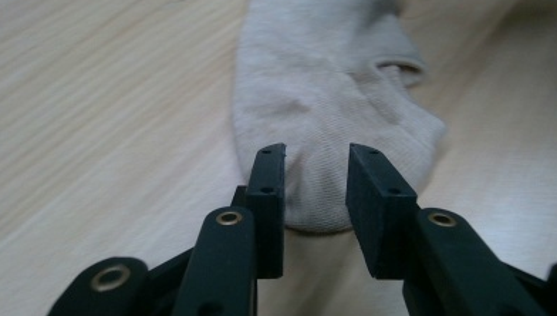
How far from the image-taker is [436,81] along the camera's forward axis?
0.138 m

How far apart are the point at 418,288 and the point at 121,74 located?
0.152 meters

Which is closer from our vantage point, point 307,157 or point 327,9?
point 307,157

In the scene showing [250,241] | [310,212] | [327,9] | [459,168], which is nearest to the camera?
[250,241]

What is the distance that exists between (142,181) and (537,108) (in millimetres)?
169

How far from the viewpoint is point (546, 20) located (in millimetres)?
156

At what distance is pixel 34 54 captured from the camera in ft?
0.524

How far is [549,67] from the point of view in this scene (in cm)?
14.1

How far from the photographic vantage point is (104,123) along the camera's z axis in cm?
13.7

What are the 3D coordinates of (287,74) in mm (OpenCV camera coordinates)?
(4, -37, 136)

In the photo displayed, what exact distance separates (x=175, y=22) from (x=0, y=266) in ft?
0.433

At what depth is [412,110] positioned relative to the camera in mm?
112

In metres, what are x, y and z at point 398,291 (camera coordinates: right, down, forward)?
(0.039, 0.043, 0.100)

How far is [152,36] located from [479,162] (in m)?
0.166

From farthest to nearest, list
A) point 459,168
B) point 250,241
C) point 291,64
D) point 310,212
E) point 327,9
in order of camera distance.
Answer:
1. point 327,9
2. point 291,64
3. point 459,168
4. point 310,212
5. point 250,241

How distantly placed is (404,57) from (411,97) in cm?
2.2

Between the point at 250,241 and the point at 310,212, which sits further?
the point at 310,212

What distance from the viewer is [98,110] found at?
0.141 metres

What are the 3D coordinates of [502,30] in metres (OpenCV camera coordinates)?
(0.115, -0.066, 0.153)

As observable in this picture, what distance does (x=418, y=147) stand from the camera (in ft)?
0.337

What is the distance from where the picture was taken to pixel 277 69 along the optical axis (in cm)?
13.9

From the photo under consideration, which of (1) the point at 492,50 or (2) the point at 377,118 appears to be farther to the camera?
(1) the point at 492,50

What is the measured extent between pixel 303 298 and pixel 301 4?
14.6cm
